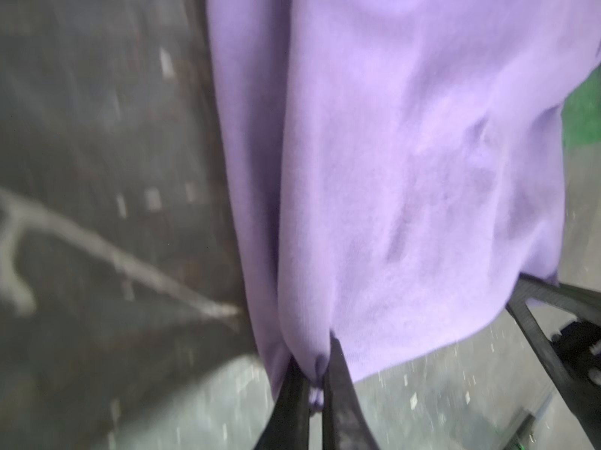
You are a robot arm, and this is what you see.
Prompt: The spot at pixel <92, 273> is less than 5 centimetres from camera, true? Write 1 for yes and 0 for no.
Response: 0

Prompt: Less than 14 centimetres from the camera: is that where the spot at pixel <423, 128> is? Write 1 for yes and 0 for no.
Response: 1

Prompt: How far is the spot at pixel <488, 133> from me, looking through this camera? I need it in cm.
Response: The spot at pixel <488, 133> appears at a camera distance of 10.5 centimetres.

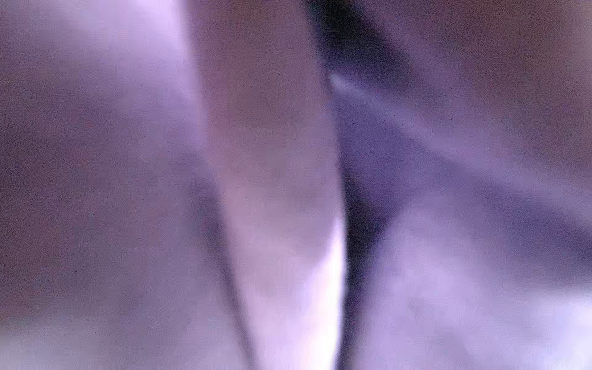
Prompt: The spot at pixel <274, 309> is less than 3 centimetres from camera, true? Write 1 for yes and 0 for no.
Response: 0

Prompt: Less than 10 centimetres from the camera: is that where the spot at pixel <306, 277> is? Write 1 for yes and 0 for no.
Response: 1

